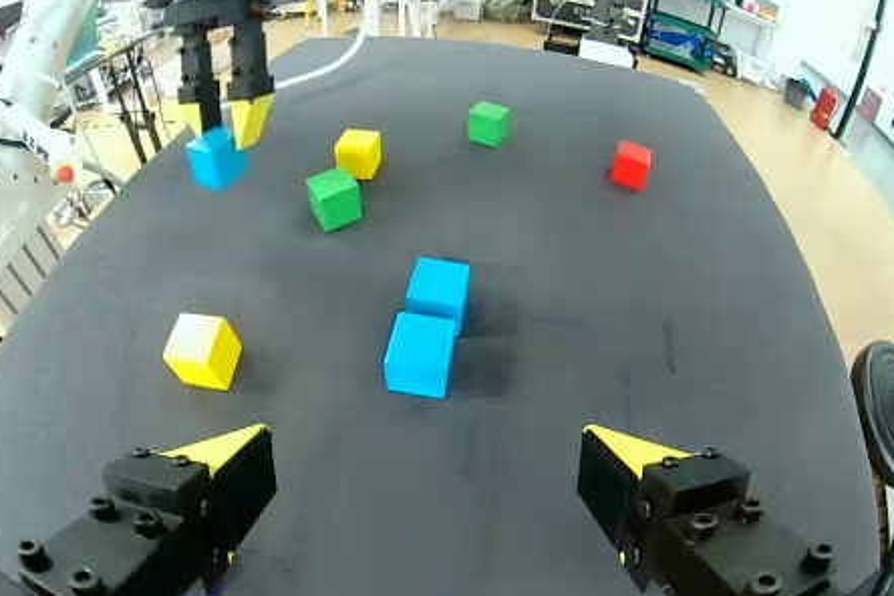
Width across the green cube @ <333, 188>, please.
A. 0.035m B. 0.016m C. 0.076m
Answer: A
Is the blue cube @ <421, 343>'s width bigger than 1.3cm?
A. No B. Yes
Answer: B
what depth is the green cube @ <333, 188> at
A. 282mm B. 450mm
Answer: A
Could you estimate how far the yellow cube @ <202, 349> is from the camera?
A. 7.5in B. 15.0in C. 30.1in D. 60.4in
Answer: A
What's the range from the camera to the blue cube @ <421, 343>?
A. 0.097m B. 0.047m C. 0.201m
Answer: C
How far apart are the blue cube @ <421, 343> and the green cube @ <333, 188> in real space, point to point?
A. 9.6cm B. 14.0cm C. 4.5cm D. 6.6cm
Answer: B
